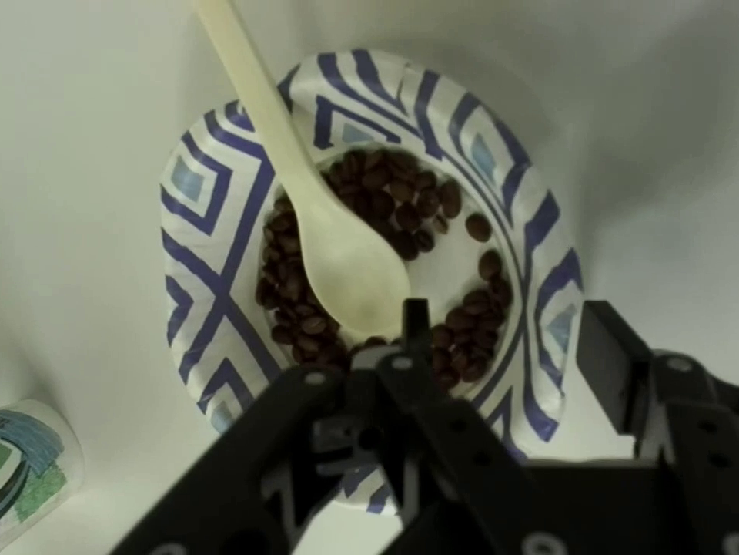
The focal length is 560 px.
How far into the scene is the spot at pixel 694,311, counting from the camera?
A: 0.163 meters
B: 0.636 meters
C: 0.404 meters
D: 0.256 meters
A: 0.163 meters

Depth estimate for the spot at pixel 275,399, please.
A: 0.113 meters
B: 0.037 meters
C: 0.197 meters
D: 0.064 meters
A: 0.113 meters

What is the Euclidean distance between the spot at pixel 21,112 and the spot at pixel 278,24?
A: 0.016 meters
B: 0.033 meters
C: 0.145 meters
D: 0.069 meters
C: 0.145 meters

Estimate the camera's range to the spot at pixel 13,28.
A: 0.257 meters
B: 0.167 meters
A: 0.257 meters

